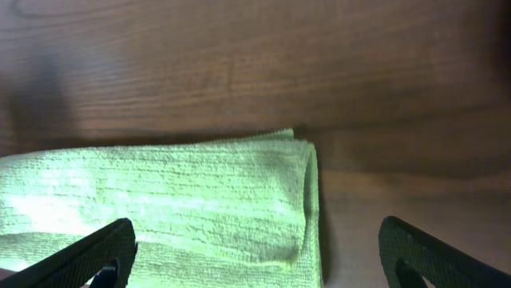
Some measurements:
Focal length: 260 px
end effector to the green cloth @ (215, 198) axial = 6.8 cm
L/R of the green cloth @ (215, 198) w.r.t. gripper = Left
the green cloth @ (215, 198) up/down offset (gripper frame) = 3.3 cm down
